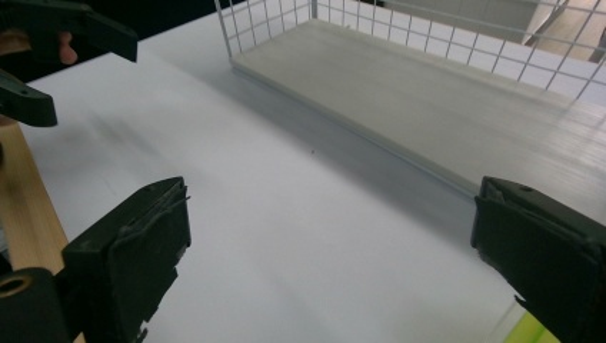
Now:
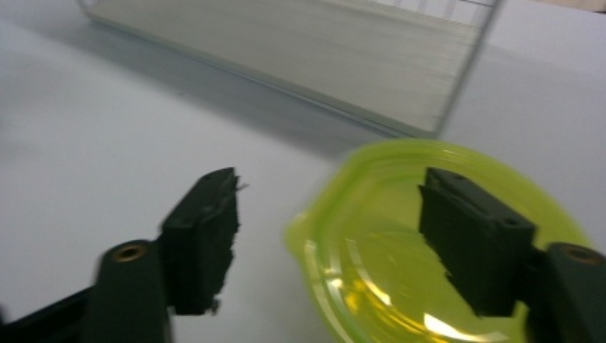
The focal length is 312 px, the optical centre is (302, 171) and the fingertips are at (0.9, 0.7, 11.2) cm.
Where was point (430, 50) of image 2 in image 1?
[584, 141]
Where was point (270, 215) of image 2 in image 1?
[400, 305]
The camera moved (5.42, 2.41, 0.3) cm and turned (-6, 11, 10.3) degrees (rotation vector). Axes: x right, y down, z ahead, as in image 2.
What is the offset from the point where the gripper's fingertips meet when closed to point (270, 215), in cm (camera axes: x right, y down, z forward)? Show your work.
Match in image 1: (400, 305)
Lens distortion: small
Without the rotation = (400, 305) rotated by (6, -11, -10.3) degrees = (353, 250)
Disparity in x = 353 − 270 = 83 px
Pixels from centre = 353 − 302 = 51 px
Depth = (focal length × move right − pixels from centre × move ahead) ÷ disparity = (312 × 5.42 − 51 × 0.3) ÷ 83 = (1691.04 − 15.3) ÷ 83 = 1675.74 ÷ 83 = 20.2 cm
Right of the camera = (x − centre x) × depth ÷ focal length = (270 − 302) × 20.2 ÷ 312 = -2.1 cm
Down from the camera = (y − centre y) × depth ÷ focal length = (215 − 171) × 20.2 ÷ 312 = 2.8 cm
From the fingertips = (right, down, depth) − fingertips = (-2.1, 2.8, 20.2) − (0.9, 0.7, 11.2) = (-3.0, 2.1, 9.0) cm
Would the fingertips close on that exact spot? no
